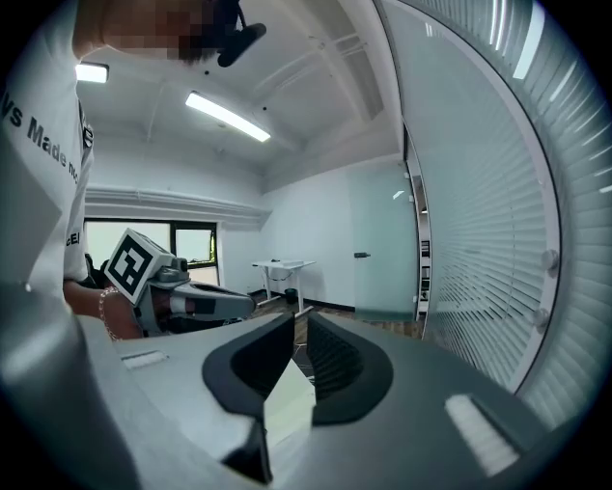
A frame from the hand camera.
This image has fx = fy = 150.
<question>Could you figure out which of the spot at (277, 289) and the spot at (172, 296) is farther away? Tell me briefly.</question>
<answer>The spot at (277, 289), by depth.</answer>
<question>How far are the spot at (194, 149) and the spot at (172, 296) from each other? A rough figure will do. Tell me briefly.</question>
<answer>About 11 feet apart.</answer>
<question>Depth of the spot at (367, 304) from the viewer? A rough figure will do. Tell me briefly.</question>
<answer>About 7 feet from the camera.</answer>
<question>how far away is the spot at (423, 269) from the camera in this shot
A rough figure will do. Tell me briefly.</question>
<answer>I'd estimate 6 feet.</answer>
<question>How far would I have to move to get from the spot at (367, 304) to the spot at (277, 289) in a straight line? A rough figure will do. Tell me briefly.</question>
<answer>About 7 feet apart.</answer>
